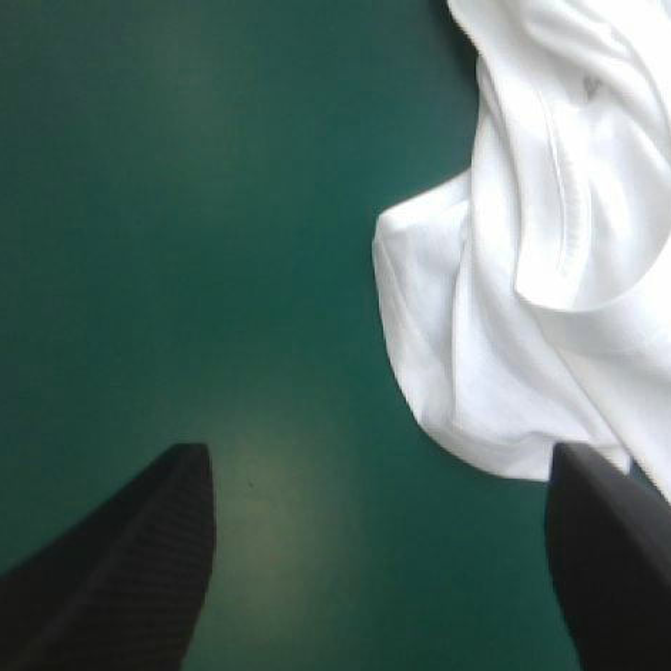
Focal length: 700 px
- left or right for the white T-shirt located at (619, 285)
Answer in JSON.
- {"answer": "right"}
